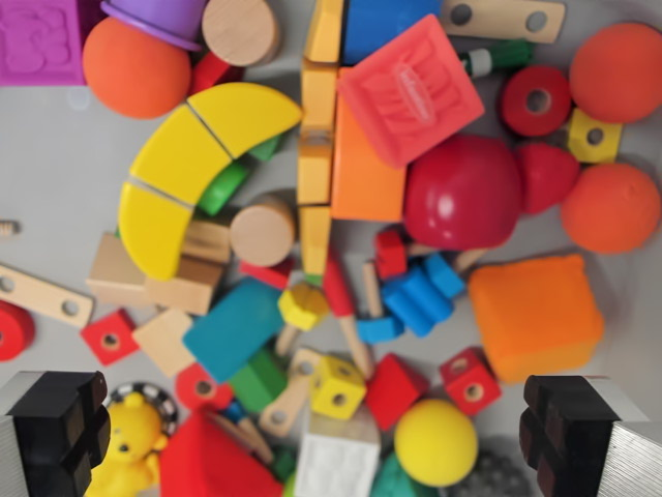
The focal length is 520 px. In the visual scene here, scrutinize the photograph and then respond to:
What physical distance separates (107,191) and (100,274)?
6.2 cm

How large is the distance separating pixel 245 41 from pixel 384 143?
0.114 metres

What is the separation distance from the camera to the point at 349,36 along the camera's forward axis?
0.309 meters

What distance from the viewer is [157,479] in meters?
0.445

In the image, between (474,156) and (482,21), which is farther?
(482,21)

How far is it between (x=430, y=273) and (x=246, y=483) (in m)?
0.209

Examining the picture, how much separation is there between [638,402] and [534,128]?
7.92 inches

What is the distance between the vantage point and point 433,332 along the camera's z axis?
417 millimetres

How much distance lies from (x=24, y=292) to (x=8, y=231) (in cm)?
5.0

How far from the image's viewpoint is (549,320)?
36.5 cm

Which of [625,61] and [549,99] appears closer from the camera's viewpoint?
[625,61]

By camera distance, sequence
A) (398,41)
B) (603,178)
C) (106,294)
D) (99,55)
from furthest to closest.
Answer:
1. (106,294)
2. (603,178)
3. (99,55)
4. (398,41)

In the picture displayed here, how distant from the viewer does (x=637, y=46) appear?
0.306m

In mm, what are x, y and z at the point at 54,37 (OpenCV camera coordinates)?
(-168, -125, 310)

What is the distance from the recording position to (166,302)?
36.2 centimetres

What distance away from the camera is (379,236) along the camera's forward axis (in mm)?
377

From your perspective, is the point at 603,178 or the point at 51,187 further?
the point at 51,187

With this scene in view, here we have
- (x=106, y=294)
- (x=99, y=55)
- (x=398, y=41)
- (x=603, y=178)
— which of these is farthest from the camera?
(x=106, y=294)

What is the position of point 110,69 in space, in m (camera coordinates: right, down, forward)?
(-0.129, -0.101, 0.296)

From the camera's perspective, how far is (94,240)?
39.9 cm

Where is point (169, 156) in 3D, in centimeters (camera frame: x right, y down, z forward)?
(-9.8, -5.3, 30.1)

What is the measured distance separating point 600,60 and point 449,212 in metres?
0.127

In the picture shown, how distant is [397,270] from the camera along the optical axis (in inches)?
14.55
